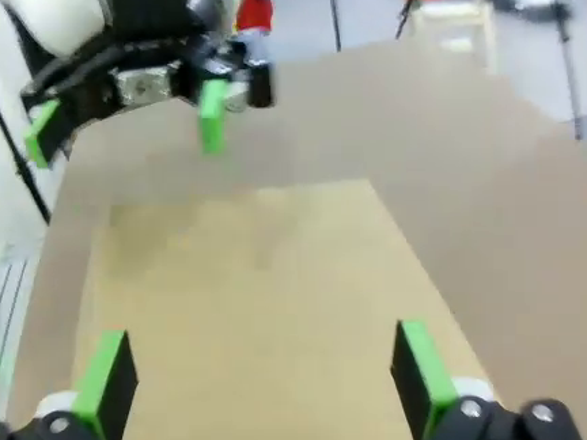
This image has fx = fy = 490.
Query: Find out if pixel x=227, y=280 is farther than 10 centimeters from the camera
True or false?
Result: True
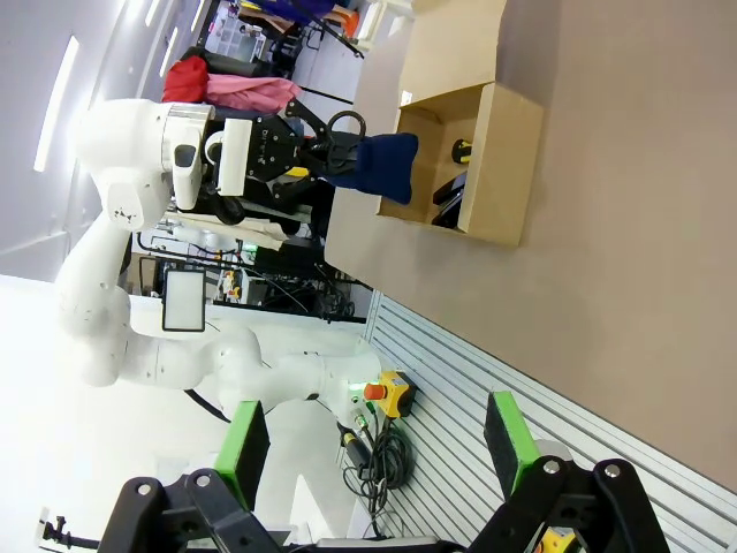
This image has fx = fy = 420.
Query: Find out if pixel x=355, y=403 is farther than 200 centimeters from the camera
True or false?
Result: False
